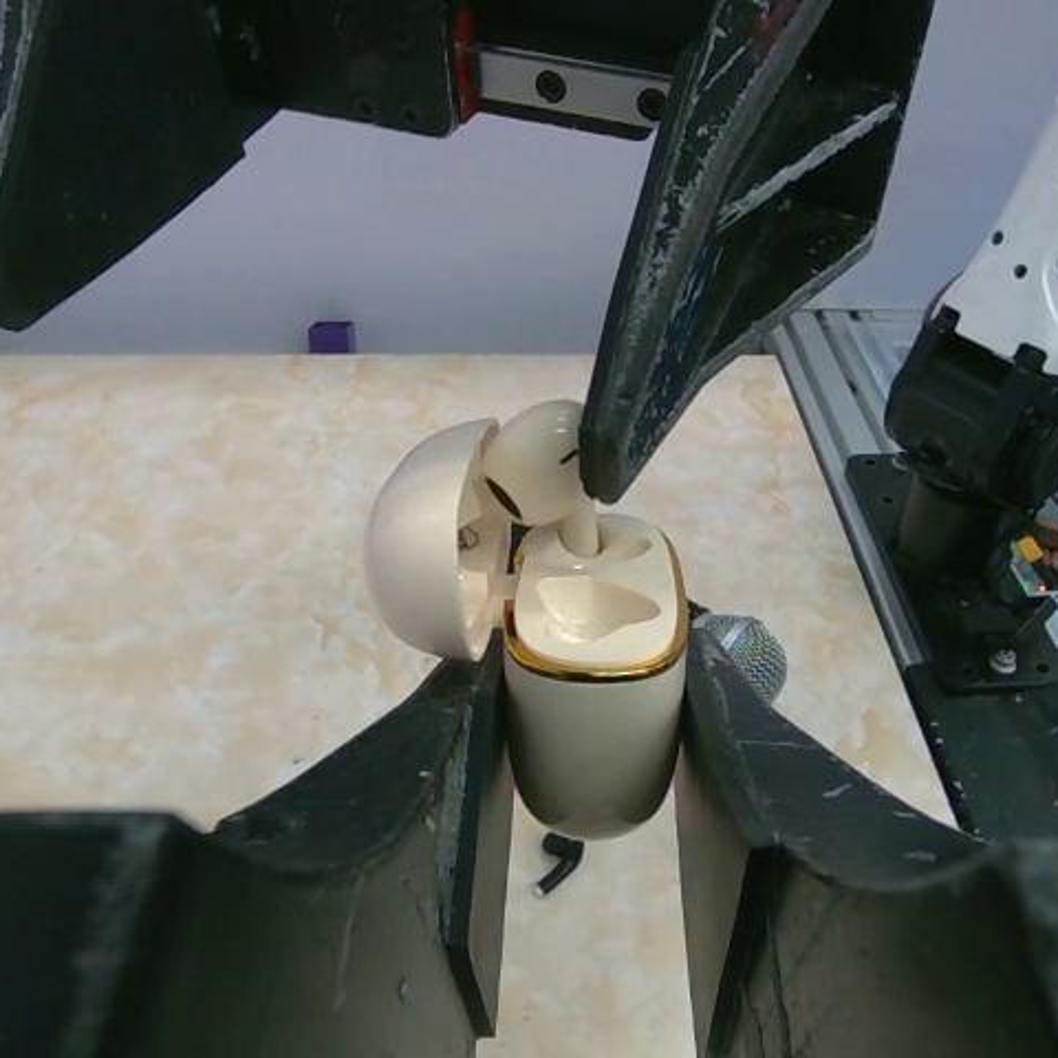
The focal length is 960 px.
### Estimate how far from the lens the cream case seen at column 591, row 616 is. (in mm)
113 mm.

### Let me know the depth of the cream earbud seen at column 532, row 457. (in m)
0.12 m.

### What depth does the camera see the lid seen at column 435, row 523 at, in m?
0.11 m.

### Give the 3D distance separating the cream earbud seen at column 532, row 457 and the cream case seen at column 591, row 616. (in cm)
2 cm.

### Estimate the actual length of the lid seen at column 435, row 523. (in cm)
3 cm.

